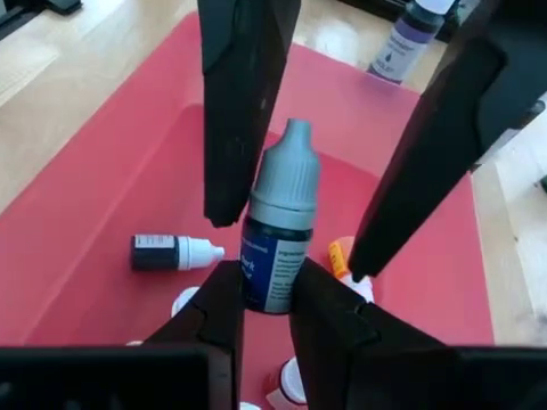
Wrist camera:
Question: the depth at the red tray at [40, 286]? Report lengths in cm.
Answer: 16.6

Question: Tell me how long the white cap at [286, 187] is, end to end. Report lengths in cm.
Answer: 2.4

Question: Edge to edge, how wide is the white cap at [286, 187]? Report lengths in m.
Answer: 0.013

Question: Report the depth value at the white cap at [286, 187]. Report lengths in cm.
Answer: 8.1

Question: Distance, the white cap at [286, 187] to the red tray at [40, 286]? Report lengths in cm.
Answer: 13.6

